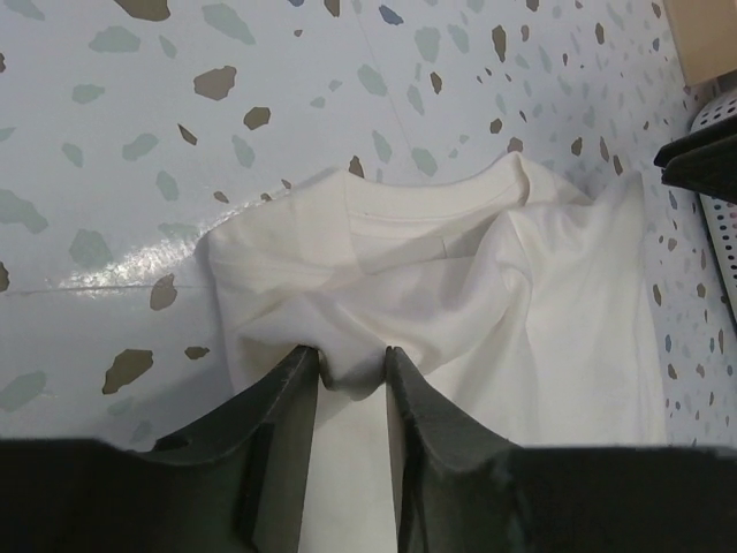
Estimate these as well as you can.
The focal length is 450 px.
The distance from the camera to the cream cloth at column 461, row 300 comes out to 7.8 inches.
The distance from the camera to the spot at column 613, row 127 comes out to 14.6 inches.
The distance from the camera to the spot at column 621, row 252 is 12.2 inches.
